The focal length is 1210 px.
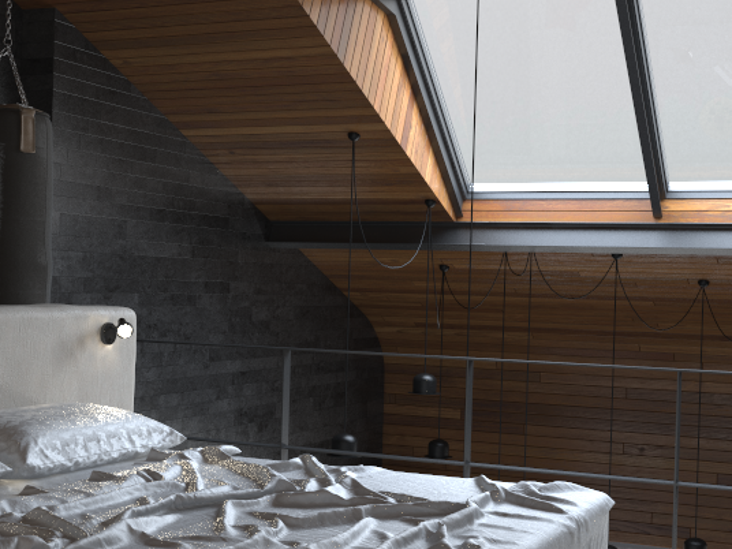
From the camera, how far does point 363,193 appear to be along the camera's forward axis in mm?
7853

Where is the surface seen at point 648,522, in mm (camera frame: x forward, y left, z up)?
(9650, -2243, -1973)

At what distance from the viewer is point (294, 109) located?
695 centimetres

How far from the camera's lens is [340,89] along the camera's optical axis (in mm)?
6625

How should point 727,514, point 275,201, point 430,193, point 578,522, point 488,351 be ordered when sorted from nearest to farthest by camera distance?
point 578,522
point 430,193
point 275,201
point 727,514
point 488,351

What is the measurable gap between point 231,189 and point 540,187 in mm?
2035

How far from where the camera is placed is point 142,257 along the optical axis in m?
7.12

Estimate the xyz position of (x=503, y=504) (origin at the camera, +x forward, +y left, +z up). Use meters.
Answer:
(3.31, -0.38, -0.63)

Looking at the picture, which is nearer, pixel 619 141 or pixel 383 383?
pixel 619 141

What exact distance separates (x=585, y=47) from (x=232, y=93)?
2.03 meters

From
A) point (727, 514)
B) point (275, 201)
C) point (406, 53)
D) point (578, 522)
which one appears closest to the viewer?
point (578, 522)

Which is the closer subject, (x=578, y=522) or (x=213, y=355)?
(x=578, y=522)

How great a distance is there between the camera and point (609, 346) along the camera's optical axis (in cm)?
960

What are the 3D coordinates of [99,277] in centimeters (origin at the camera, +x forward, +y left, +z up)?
(673, 149, -2)

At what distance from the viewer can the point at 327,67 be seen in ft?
21.1

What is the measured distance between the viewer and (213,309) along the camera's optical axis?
789cm

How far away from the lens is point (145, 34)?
6.44 m

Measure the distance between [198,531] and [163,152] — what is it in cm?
475

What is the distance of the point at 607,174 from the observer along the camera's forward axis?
7670mm

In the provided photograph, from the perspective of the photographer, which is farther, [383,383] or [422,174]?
[383,383]

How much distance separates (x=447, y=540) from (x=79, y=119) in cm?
446

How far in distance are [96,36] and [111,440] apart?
132 inches

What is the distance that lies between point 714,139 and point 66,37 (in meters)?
3.77
